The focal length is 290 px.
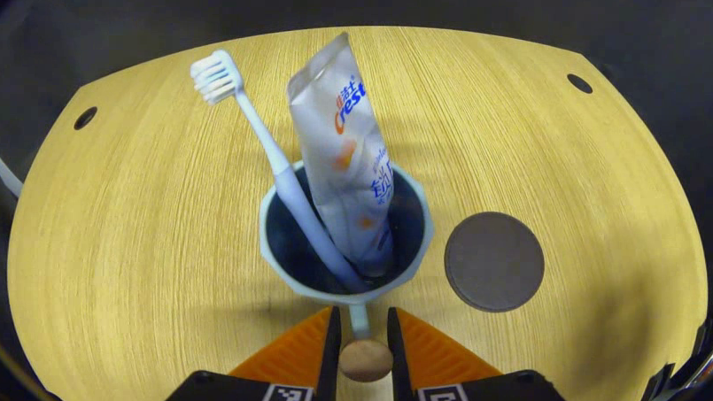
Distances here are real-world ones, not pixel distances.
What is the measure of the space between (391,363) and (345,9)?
499mm

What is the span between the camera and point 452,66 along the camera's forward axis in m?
0.35

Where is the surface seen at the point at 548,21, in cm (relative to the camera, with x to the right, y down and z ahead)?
(38.6, -40.3, 35.6)

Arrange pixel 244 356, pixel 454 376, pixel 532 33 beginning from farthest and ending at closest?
pixel 532 33 > pixel 244 356 > pixel 454 376

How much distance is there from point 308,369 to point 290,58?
0.40m

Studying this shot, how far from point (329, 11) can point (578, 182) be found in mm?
460

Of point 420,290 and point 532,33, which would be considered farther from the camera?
point 532,33

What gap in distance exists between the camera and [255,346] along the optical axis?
0.19 meters

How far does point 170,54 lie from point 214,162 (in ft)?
1.10

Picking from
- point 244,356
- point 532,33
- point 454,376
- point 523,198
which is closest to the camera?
point 454,376

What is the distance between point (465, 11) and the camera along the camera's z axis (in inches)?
14.27

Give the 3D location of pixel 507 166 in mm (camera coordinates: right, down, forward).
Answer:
(164, -40, 274)

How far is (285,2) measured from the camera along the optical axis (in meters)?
0.33

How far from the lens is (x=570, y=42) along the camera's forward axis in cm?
39.9

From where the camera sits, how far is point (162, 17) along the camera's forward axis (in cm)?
28.4

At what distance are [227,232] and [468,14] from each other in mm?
533

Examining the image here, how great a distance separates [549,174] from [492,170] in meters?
0.08

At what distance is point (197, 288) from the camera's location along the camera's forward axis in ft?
0.70

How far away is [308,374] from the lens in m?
0.08

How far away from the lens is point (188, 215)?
24.9 centimetres

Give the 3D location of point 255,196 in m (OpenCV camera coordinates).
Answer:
(-0.095, -0.004, 0.254)

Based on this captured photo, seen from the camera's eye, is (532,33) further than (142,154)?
Yes

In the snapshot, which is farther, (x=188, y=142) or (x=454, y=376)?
(x=188, y=142)
